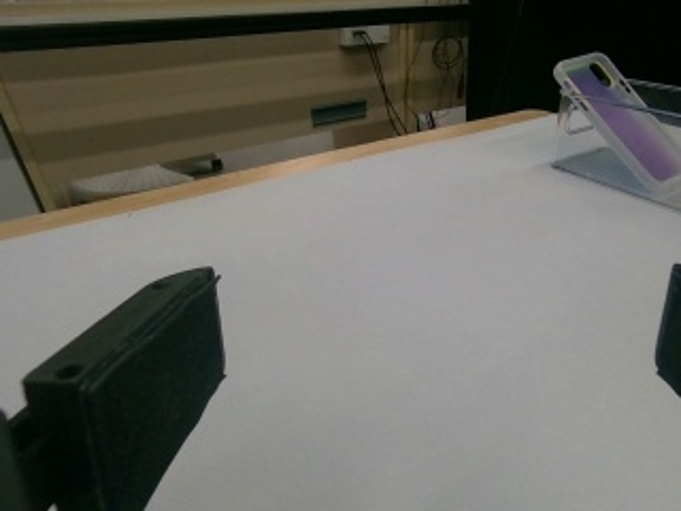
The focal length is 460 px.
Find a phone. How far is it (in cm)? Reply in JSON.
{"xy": [590, 79], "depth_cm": 43.0}
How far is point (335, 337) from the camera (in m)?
0.244
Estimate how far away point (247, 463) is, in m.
0.181
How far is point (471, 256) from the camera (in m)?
0.313
